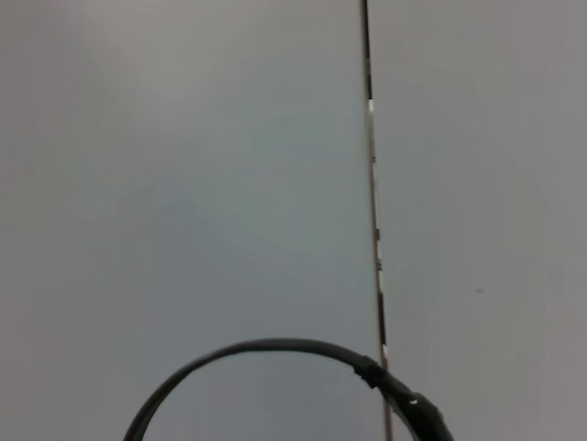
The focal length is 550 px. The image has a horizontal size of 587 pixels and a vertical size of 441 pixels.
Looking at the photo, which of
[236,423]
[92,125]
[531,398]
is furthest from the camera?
[92,125]

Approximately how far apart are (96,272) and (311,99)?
0.25 meters

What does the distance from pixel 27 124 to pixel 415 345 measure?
1.362ft

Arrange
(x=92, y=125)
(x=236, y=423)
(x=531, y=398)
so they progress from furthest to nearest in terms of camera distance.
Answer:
(x=92, y=125)
(x=236, y=423)
(x=531, y=398)

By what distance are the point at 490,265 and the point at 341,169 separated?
0.459 ft

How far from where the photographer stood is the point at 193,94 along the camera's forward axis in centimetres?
50.5

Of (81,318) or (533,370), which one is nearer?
(533,370)

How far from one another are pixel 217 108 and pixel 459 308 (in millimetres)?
268

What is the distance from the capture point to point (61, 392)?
20.11 inches

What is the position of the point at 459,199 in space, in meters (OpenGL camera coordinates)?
(0.125, 0.017, -0.437)

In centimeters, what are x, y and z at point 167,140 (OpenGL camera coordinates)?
(-12.1, 7.4, -50.8)

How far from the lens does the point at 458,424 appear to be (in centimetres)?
42.2

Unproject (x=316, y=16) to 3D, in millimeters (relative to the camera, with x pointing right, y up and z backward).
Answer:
(15, 177, -483)

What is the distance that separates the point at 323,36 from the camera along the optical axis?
47.9cm

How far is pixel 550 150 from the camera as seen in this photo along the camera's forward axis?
424 millimetres

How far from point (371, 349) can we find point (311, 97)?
0.710 feet

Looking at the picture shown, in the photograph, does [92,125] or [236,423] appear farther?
[92,125]

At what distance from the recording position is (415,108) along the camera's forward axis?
1.485ft

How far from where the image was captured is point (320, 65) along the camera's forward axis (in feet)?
1.57

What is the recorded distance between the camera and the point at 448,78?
0.45 meters

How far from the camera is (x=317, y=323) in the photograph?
1.506ft

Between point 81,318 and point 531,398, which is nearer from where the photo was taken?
point 531,398

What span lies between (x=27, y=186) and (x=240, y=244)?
222 mm
